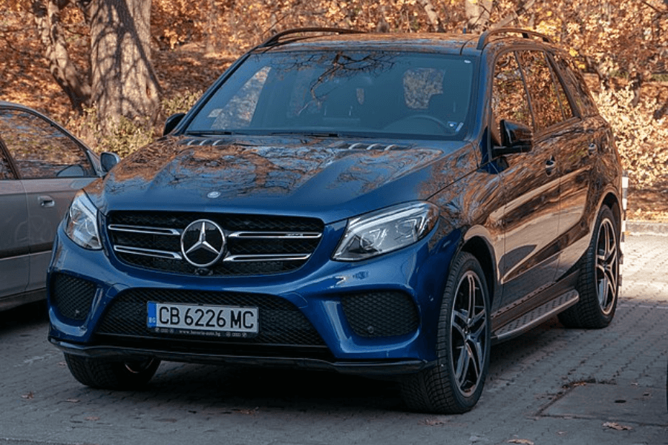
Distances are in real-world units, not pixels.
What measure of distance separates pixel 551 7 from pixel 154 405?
19320 millimetres

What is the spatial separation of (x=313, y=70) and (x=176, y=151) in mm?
1346

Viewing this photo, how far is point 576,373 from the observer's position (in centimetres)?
1084

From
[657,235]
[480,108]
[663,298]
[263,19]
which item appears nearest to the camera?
[480,108]

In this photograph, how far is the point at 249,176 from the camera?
29.7ft

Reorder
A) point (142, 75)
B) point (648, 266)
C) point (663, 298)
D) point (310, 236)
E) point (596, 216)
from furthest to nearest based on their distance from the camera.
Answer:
point (142, 75)
point (648, 266)
point (663, 298)
point (596, 216)
point (310, 236)

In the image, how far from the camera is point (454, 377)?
9.00 meters

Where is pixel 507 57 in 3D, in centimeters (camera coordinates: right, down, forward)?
(107, -102, 1145)

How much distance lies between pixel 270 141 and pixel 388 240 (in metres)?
1.68

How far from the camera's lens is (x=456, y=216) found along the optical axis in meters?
9.01

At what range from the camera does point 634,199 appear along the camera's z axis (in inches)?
1112

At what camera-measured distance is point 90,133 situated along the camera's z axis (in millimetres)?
25678

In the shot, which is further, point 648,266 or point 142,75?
point 142,75

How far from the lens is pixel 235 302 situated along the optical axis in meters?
8.51

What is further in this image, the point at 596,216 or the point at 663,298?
the point at 663,298

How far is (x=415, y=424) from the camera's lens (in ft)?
29.2

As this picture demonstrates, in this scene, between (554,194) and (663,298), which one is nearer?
(554,194)

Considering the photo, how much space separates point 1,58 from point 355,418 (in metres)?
33.2

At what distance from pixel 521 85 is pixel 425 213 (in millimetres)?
3022

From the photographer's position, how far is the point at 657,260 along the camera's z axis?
18.6 m

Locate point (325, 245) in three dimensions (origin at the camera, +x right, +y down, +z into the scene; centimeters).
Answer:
(-4, 10, 845)

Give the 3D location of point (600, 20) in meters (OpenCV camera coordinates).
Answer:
(3.86, -2.93, 26.90)

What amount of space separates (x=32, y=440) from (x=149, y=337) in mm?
822
